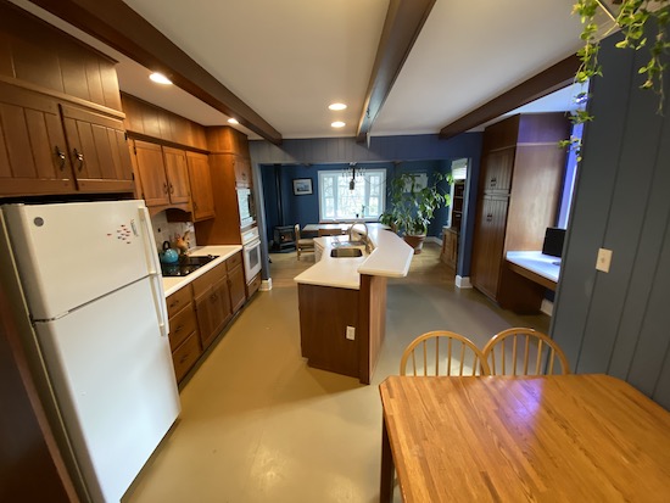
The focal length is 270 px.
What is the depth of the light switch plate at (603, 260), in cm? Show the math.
Endpoints: (605, 248), (601, 271)
Physical span ≈ 12.1 cm
Apparent span = sqrt((605 - 601)^2 + (271 - 248)^2) = 23 px
Distance from the camera = focal length * physical span / apparent span = 270 * 12.1 / 23 = 142.0 cm
